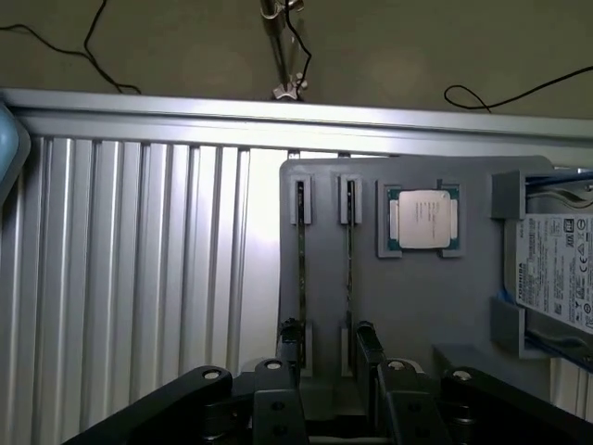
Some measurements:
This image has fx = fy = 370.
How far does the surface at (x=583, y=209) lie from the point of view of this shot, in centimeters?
~18.9 centimeters

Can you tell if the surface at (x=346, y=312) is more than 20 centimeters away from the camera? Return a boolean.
true

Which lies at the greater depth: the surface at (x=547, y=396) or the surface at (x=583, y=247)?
the surface at (x=547, y=396)

